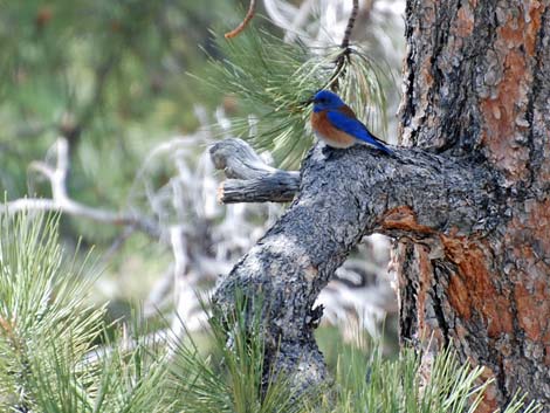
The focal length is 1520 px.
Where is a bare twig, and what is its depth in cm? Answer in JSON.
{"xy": [251, 176], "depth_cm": 229.8}
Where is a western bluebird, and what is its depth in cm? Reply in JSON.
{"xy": [339, 124], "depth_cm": 233.4}
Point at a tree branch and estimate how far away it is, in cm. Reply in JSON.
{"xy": [341, 226], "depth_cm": 201.2}
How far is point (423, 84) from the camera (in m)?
2.327
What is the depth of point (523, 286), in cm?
225.9
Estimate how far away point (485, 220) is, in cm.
221.0
